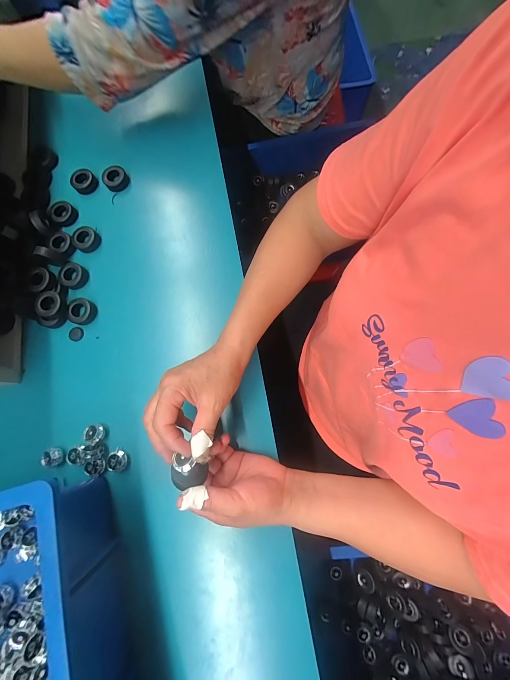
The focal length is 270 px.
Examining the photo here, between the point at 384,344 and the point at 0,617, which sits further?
the point at 0,617

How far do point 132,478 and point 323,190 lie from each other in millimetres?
416

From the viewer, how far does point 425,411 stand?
0.213 metres

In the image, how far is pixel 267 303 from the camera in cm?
32.9

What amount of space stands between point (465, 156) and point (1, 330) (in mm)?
578

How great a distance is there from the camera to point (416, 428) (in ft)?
0.728

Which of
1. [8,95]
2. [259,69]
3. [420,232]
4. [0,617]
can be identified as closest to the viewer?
[420,232]

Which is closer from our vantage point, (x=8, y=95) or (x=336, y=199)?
(x=336, y=199)

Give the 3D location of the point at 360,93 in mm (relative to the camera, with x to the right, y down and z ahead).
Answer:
(516, -1207, 1331)

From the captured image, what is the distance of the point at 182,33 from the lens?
422 mm

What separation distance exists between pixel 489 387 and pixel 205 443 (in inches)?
9.22

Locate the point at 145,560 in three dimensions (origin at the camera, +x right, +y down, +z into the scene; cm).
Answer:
(-13.1, 26.2, 32.3)

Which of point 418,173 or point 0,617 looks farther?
point 0,617

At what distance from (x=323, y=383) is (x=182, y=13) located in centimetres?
60.2

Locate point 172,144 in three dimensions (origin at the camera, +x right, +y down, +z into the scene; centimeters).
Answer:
(-18.4, -43.5, 60.4)

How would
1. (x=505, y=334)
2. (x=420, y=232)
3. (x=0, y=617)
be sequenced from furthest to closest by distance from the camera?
(x=0, y=617), (x=420, y=232), (x=505, y=334)

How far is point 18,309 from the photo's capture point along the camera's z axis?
0.420 meters

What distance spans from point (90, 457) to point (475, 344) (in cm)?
41.6

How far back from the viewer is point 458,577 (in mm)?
257

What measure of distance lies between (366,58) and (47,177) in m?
1.357

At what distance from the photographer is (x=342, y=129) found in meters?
0.702

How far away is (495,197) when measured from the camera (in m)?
0.161

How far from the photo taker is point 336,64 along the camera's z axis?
62.5 cm
